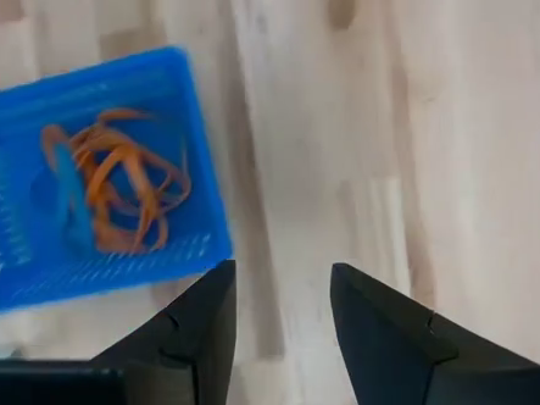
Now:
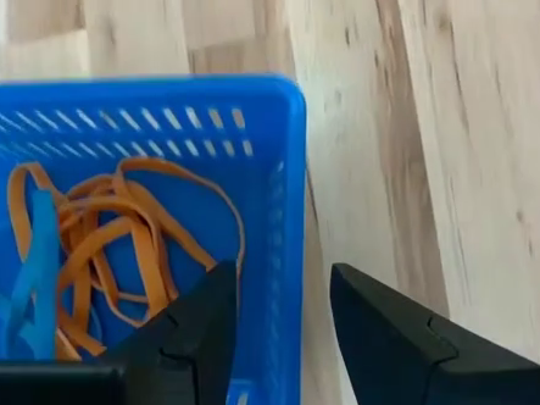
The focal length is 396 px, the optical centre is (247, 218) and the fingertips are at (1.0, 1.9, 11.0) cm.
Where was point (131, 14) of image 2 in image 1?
[57, 10]
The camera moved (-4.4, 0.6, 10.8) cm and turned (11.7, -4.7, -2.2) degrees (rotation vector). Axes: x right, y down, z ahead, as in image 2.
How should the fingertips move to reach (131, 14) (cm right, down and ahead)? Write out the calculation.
Same point in image 1: (57, 10)
Lens distortion: small
Without the rotation = (57, 10) rotated by (-11.7, 4.7, 2.2) degrees = (114, 104)
Shift in y = 104 − 14 = 90 px
Pixels from centre = 104 − 218 = -114 px
Depth = (focal length × move down − pixels from centre × move ahead) / shift = (396 × 0.6 − (-114) × 10.8) / 90 = (237.6 − (-1231.2)) / 90 = 1468.8 / 90 = 16.3 cm
Right of the camera = (x − centre x) × depth / focal length = (131 − 247) × 16.3 / 396 = -4.8 cm
Down from the camera = (y − centre y) × depth / focal length = (14 − 218) × 16.3 / 396 = -8.4 cm
Offset = (right, down, depth) − fingertips = (-4.8, -8.4, 16.3) − (1.0, 1.9, 11.0) = (-5.8, -10.3, 5.3) cm
Between the fingers? no
